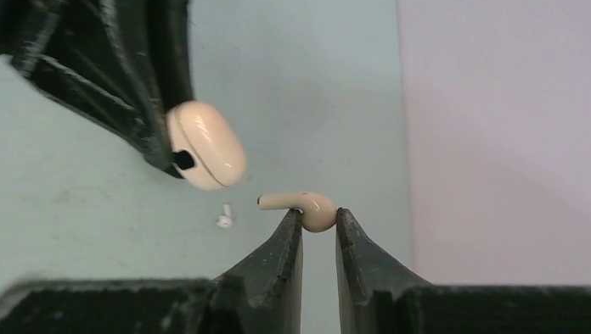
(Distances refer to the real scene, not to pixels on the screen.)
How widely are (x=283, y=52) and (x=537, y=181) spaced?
462 millimetres

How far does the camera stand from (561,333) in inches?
1.16

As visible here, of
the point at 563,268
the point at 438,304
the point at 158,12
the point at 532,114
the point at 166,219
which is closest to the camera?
the point at 438,304

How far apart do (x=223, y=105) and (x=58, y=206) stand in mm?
218

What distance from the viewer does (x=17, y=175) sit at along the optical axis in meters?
0.350

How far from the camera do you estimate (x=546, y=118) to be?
1.853 ft

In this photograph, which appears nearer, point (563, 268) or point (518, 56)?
point (563, 268)

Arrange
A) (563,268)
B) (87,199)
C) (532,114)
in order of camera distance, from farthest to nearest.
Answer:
1. (532,114)
2. (563,268)
3. (87,199)

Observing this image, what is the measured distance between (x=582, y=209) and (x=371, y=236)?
1.098 ft

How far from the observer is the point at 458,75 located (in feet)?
2.236

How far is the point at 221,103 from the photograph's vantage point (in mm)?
487

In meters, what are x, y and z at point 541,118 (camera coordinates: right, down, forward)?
(0.404, -0.080, 0.571)

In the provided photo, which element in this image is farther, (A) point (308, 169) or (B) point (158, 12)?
(A) point (308, 169)

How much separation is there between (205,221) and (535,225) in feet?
1.709

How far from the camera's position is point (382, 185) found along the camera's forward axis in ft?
2.281

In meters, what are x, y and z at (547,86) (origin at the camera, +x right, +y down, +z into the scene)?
(0.409, -0.131, 0.564)

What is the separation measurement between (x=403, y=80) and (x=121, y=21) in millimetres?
695

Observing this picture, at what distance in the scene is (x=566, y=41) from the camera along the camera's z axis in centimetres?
54.2

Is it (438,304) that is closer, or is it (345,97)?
(438,304)

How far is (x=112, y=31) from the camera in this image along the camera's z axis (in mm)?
157

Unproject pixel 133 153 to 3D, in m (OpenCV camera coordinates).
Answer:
(-0.177, -0.014, 0.415)

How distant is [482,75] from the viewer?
645 millimetres

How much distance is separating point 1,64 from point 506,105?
688 millimetres
